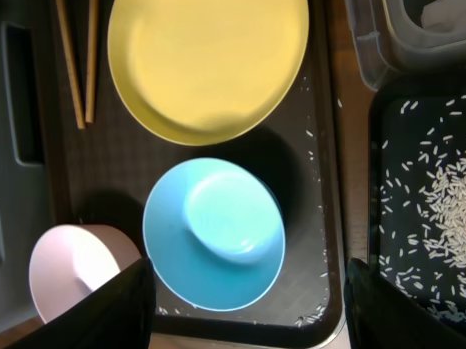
How much jaw opening does the light blue bowl at <212, 222> require? (Unit: millimetres)

120 millimetres or so.

If I'm looking through this camera, how far away is the yellow plate at <205, 44>? (Unit: millimetres)

Roughly 283 millimetres.

